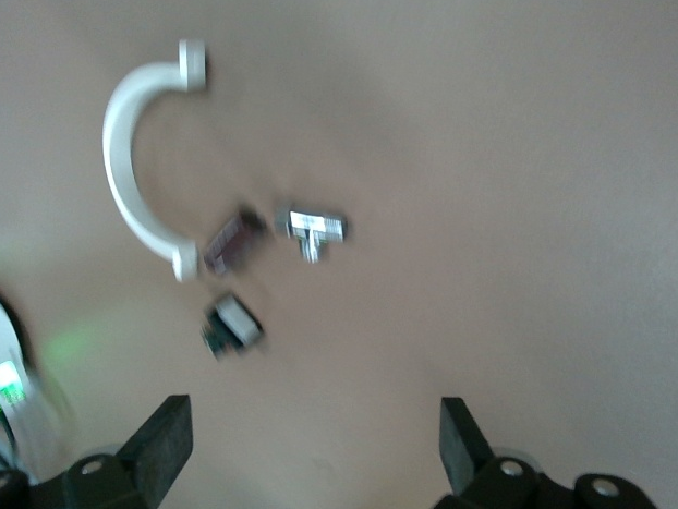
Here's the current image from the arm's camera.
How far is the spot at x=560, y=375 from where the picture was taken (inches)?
about 12.8in
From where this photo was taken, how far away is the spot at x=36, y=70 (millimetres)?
about 411mm
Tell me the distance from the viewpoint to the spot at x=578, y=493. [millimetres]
about 97mm
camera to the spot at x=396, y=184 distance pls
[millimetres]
about 325mm
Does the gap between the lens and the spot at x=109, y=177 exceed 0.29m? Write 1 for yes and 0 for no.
1
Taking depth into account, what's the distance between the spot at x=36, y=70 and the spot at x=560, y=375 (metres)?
about 0.547m
